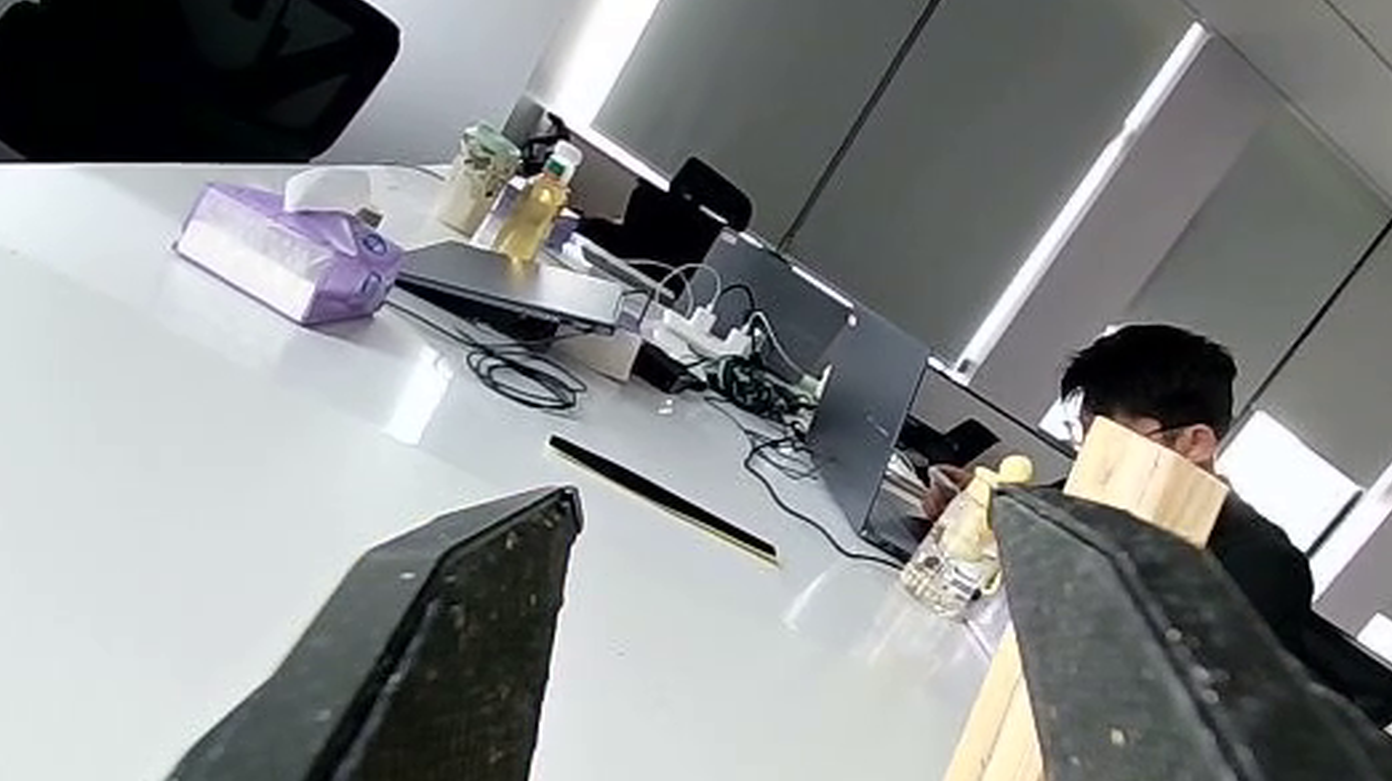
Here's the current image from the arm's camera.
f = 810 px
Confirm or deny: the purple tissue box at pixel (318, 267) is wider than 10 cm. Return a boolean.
False
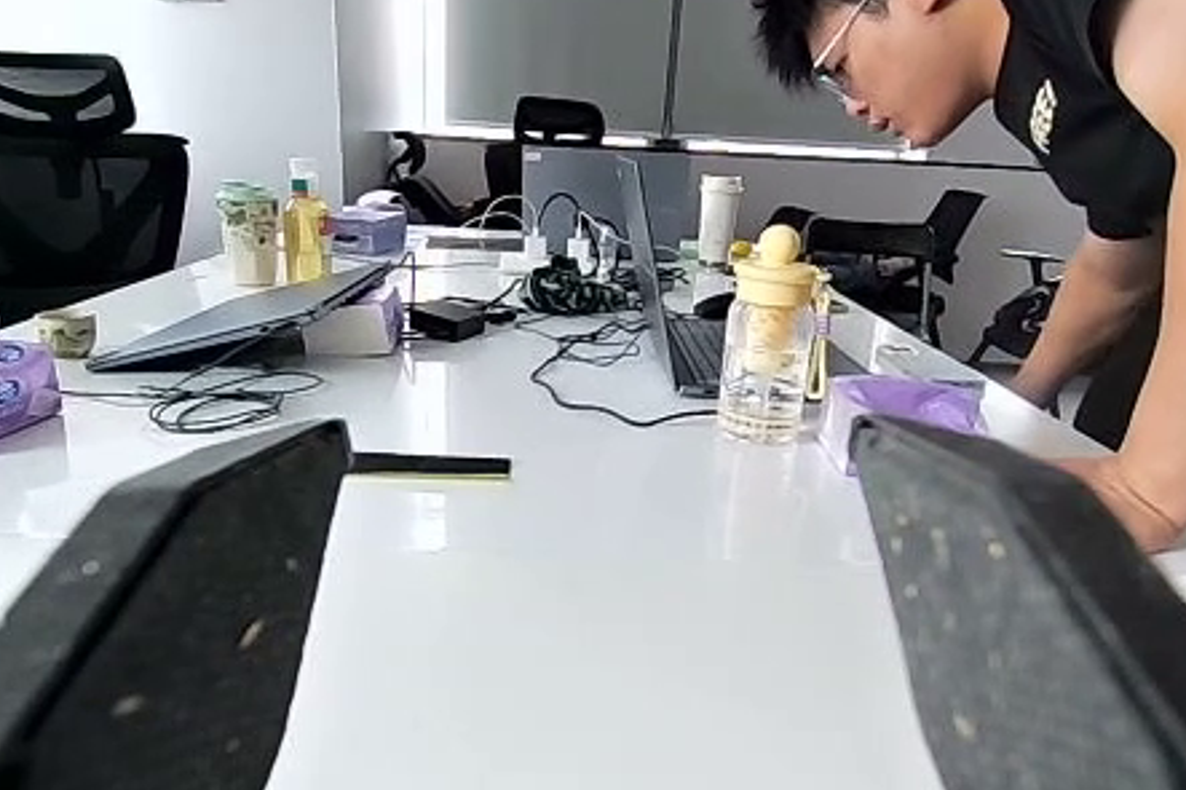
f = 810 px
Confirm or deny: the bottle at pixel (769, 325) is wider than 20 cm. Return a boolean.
False
